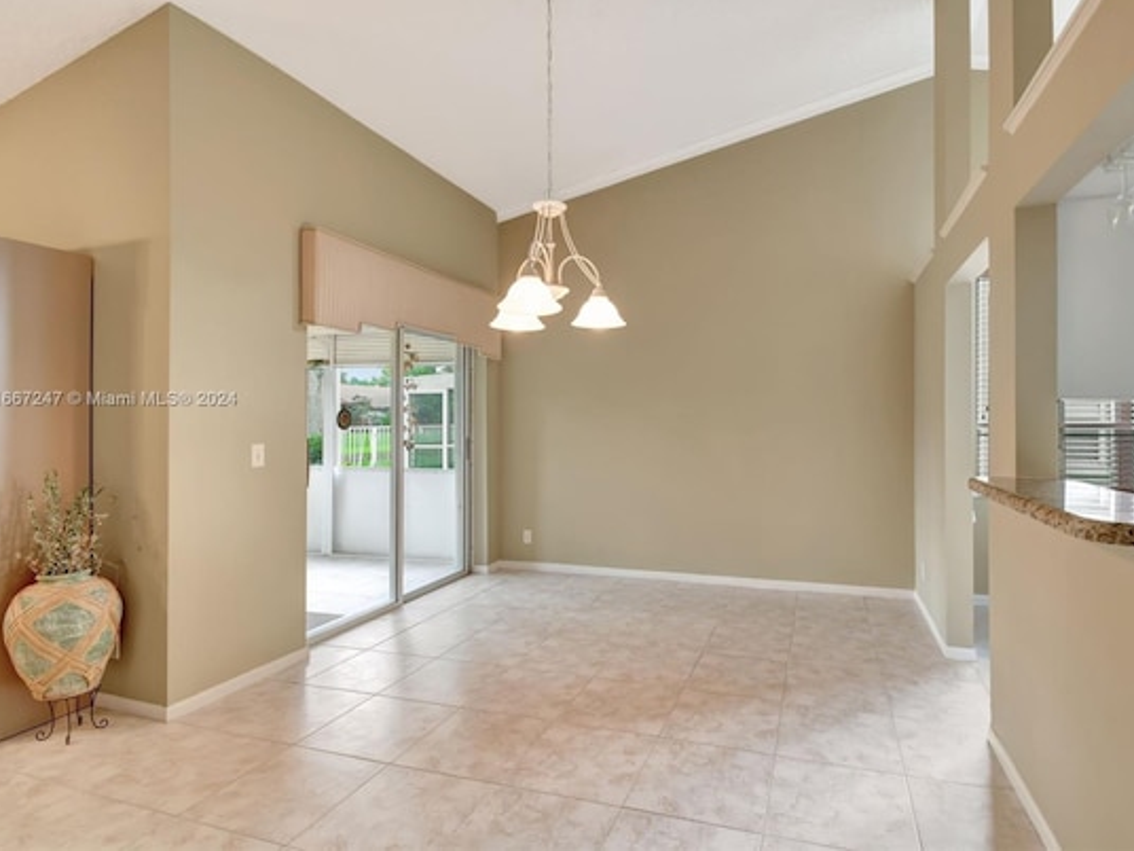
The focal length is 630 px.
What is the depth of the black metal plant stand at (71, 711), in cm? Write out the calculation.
Endpoints: (35, 739), (108, 719)
Actual span ≈ 36.0 cm
Apparent span = √((108 - 35)² + (739 - 719)²) = 76 px
Depth = focal length × actual span / apparent span = 630 × 36.0 / 76 = 298.4 cm
